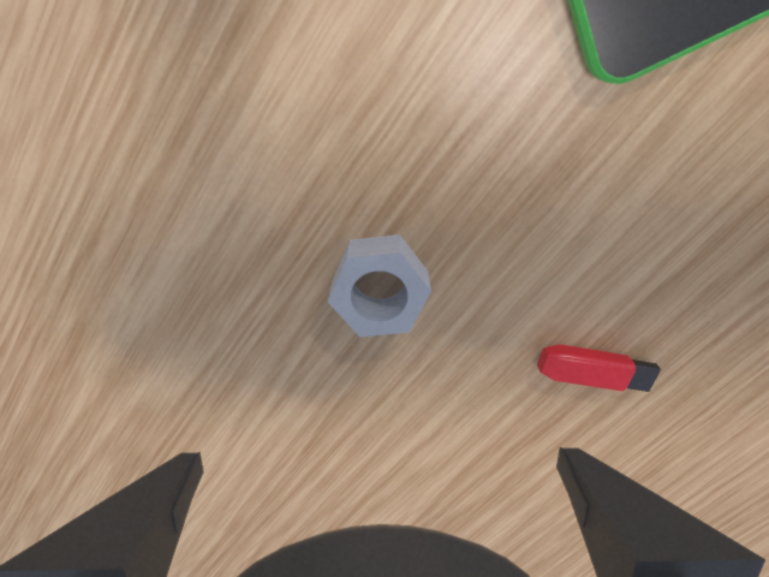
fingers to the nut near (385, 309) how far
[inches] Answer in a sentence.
The gap from the gripper tips to the nut near (385, 309) is around 2.3 in.
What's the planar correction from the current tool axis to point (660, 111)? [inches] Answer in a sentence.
Aiming the tool tip at point (660, 111) without moving forward requires 3.7 in to the right and 3.7 in up.
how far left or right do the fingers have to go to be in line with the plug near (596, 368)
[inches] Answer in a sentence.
The left/right displacement of the plug near (596, 368) relative to the tool tip is 3.4 in to the right.
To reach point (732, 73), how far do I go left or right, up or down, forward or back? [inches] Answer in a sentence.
Reaching point (732, 73) means the fingers travel 4.4 in to the right, 4.2 in up and 2.2 in forward.
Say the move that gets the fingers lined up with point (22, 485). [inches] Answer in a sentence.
The sideways and vertical offset from the gripper's axis to point (22, 485) is 6.9 in to the left and 3.1 in down.
